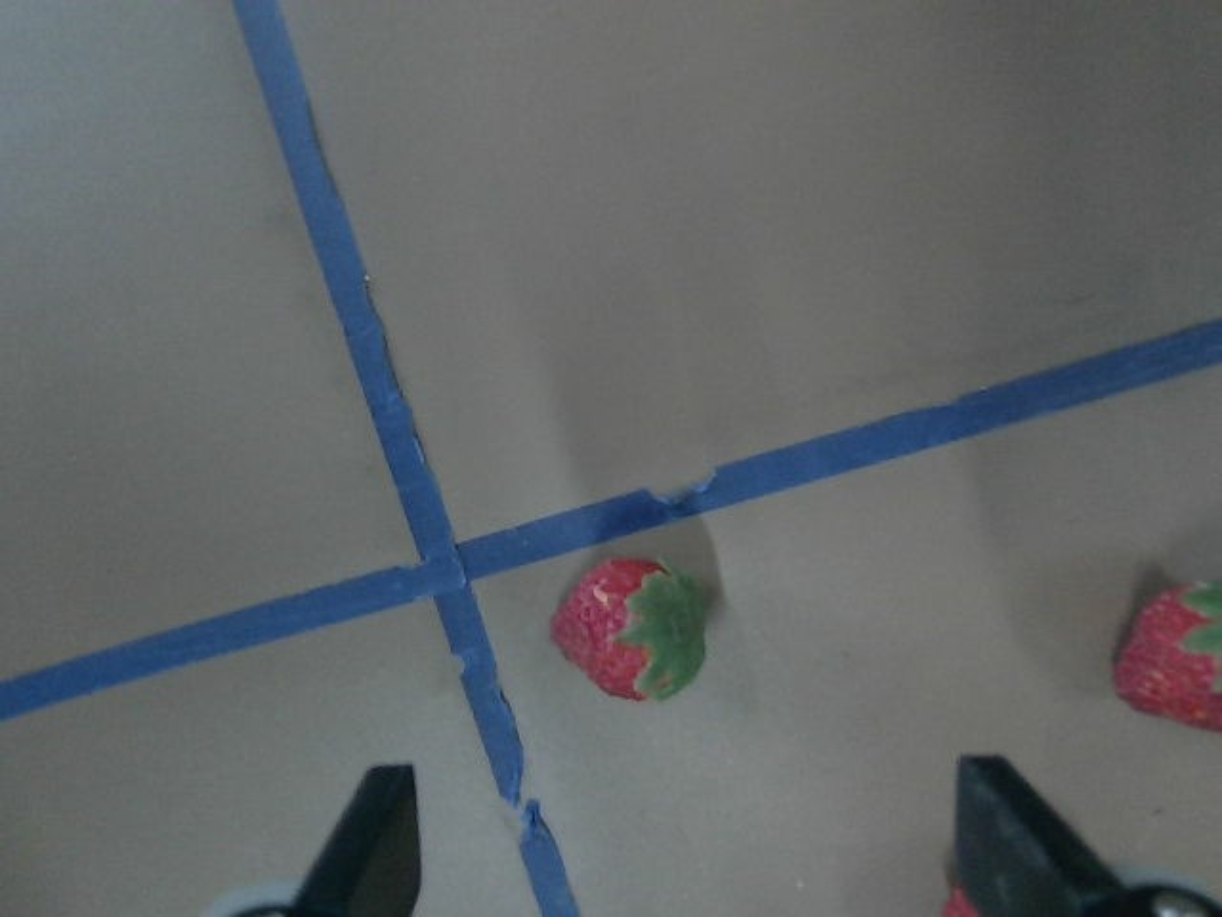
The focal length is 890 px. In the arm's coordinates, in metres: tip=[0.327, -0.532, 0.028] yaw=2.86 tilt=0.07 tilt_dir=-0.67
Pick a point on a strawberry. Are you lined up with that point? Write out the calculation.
Strawberry: pixel (631, 625)
Going straight down, the gripper lands at: (679, 675)
Gap right in the image: about -0.010 m
Gap up in the image: about 0.021 m
Image right, in the arm's axes = (cos(yaw), sin(yaw)) = (cos(2.86), sin(2.86)) = (-0.961, 0.278)
Image up, in the arm's axes = (-sin(yaw), cos(yaw)) = (-0.278, -0.961)
Move = gap right * image right + gap up * image up = -0.010 * (-0.961, 0.278) + 0.021 * (-0.278, -0.961) = (0.004, -0.023) m
Target = tip + move = (0.327, -0.532) + (0.004, -0.023) = (0.331, -0.555) m
Distance to move = sqrt(0.004^2 + (-0.023)^2) = 0.023 m
Lined up (within 0.02 m)? 0.023 >= 0.02, so no
